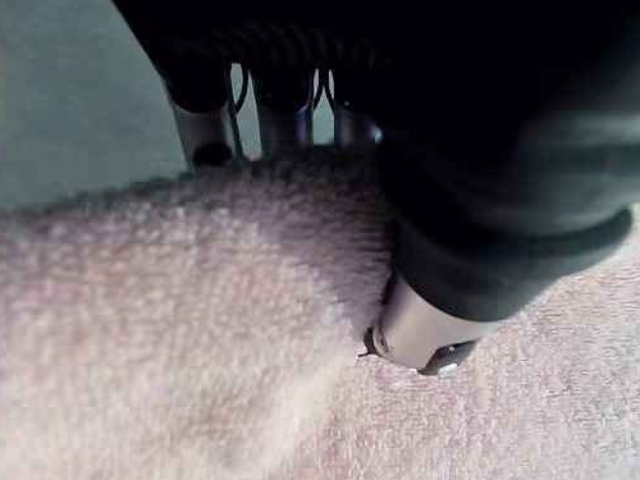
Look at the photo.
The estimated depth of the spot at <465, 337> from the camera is 9.0 centimetres.
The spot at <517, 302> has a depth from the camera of 7.6 centimetres.
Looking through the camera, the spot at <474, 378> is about 12.7 centimetres away.
